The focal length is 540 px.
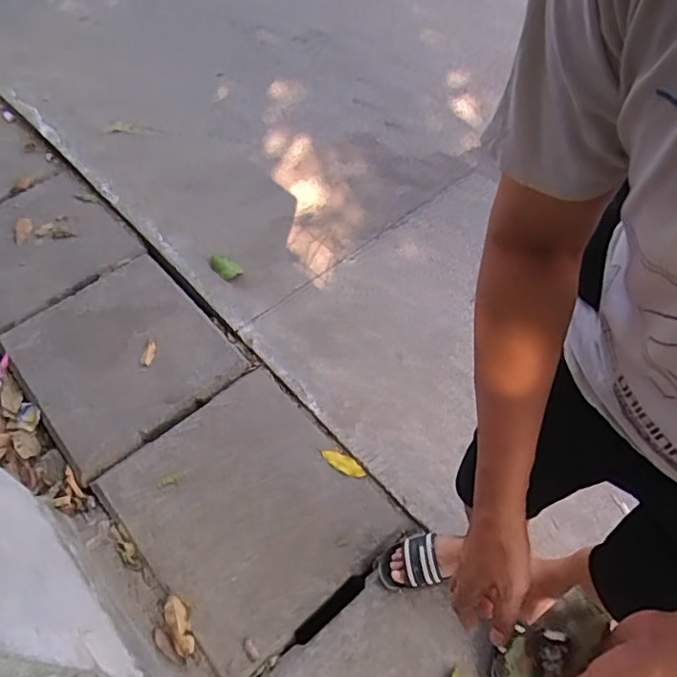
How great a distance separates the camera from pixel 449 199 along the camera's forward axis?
1838 millimetres

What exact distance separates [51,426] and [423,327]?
1050mm

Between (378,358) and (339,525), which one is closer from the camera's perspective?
(339,525)

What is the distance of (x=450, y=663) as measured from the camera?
3.601ft

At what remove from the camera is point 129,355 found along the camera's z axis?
5.042 ft

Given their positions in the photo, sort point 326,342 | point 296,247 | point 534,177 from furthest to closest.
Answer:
point 296,247 → point 326,342 → point 534,177

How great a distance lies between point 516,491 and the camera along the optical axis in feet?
1.56

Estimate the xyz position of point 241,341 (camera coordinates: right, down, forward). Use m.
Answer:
(-0.280, 0.010, 1.548)

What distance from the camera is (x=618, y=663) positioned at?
43.3cm

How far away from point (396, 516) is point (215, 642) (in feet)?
1.53

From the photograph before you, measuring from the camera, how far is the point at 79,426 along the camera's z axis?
1.41 meters

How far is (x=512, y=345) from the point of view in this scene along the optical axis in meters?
0.45

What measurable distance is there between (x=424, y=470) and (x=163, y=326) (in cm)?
85.0

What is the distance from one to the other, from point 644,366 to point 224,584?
1066 millimetres

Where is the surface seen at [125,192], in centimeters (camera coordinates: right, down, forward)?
(-74.7, -51.2, 188.7)

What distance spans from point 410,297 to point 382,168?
22.68 inches

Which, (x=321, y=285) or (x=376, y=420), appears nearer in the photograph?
(x=376, y=420)

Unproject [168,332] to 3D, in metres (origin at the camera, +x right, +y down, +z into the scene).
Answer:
(-0.496, -0.018, 1.570)

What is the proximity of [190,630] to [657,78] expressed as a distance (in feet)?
4.05

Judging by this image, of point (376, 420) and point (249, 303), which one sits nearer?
point (376, 420)

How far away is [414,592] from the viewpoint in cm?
115.9

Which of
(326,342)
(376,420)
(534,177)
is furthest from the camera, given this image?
(326,342)

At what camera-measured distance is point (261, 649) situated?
3.664 ft
